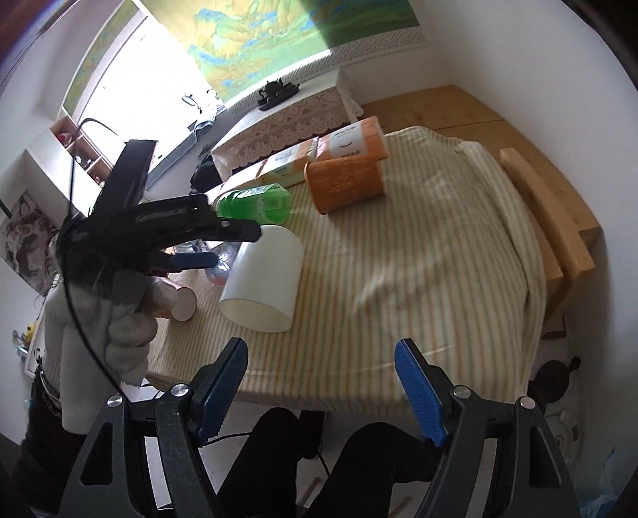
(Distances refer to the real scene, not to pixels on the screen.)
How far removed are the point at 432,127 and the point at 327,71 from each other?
2.761 ft

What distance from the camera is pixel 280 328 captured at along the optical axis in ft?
0.820

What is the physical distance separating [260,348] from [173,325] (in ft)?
0.702

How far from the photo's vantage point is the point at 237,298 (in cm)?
21.3

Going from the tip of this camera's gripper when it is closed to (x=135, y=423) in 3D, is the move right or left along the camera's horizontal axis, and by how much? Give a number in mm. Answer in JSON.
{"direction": "left", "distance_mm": 64}

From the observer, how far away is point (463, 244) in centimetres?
20.3

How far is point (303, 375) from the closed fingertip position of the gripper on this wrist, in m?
0.105

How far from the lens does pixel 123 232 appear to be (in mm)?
114

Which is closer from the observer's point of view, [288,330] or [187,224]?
[187,224]

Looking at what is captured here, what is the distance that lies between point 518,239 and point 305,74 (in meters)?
1.662

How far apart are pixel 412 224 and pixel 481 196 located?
105 millimetres

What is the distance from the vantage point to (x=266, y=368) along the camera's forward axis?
23.8 cm

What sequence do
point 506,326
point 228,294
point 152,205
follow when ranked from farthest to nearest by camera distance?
point 228,294 > point 506,326 > point 152,205

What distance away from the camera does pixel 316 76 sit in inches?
47.81

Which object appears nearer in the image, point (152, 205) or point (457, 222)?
point (152, 205)

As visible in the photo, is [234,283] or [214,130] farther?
[214,130]

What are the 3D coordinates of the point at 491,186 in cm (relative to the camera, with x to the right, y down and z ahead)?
(21.6, -11.4, 24.0)

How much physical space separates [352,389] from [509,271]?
0.179 metres

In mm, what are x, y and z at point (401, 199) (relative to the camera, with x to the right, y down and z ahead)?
(99, -94, 278)

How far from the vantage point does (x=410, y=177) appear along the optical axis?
289mm

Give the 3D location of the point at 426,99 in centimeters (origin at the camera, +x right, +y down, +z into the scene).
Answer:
(64.3, -106.7, 109.5)

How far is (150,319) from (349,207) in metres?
0.265

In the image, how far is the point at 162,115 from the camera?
6.287 ft

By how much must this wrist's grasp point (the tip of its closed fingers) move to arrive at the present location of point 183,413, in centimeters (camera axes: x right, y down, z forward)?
(-4.5, 0.8, -6.7)

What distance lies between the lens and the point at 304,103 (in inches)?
33.37

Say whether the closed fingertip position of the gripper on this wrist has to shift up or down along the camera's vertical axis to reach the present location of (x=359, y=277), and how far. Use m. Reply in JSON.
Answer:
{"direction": "up", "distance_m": 0.036}

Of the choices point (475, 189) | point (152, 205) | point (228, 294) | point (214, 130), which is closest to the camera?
point (152, 205)
